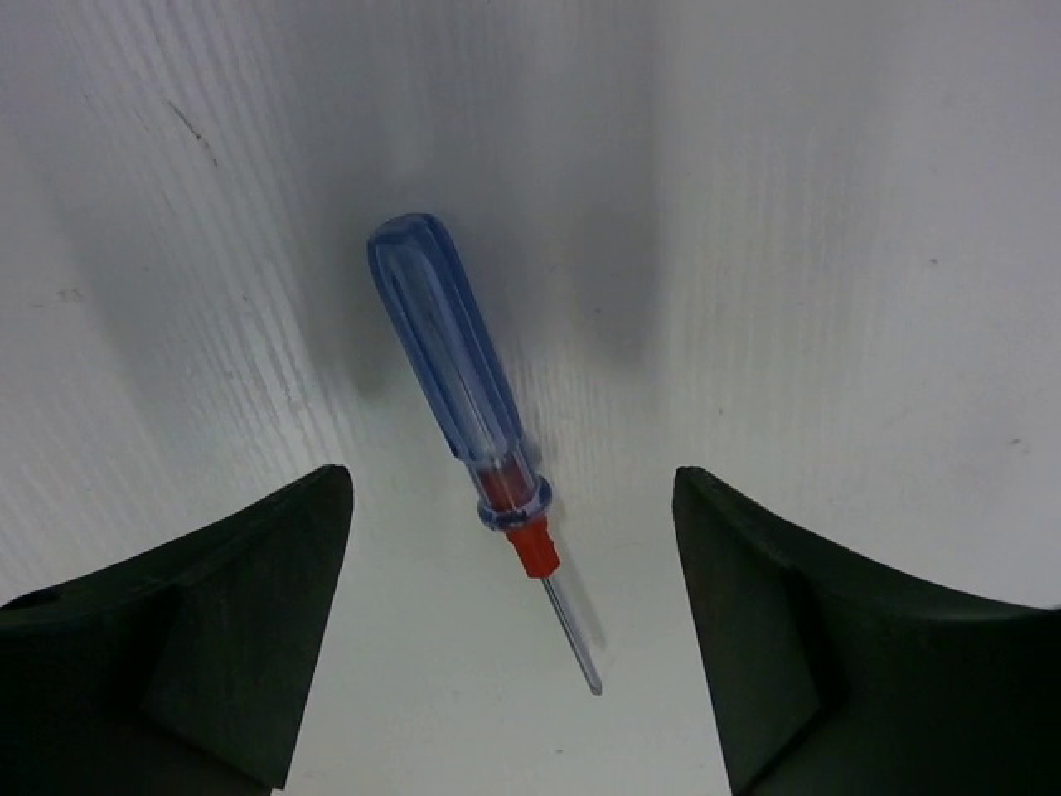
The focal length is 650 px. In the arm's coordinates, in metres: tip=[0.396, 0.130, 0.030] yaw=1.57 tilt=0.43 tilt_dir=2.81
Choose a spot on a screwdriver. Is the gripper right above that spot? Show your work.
Screwdriver: at (415, 261)
Where the gripper would land: (503, 448)
Gap right in the image ≈ -0.017 m
Gap up in the image ≈ 0.048 m
Image right, in the arm's axes = (cos(yaw), sin(yaw)) = (cos(1.57), sin(1.57)) = (0.001, 1.000)
Image up, in the arm's axes = (-sin(yaw), cos(yaw)) = (-1.000, 0.001)
Move = gap right × image right + gap up × image up = -0.017 × (0.001, 1.000) + 0.048 × (-1.000, 0.001) = (-0.048, -0.017) m
New position = tip + move = (0.396, 0.130) + (-0.048, -0.017) = (0.348, 0.113) m
Distance to move = √((-0.048)² + (-0.017)²) = 0.051 m
Lined up (within 0.02 m)? 0.051 ≥ 0.02, so no
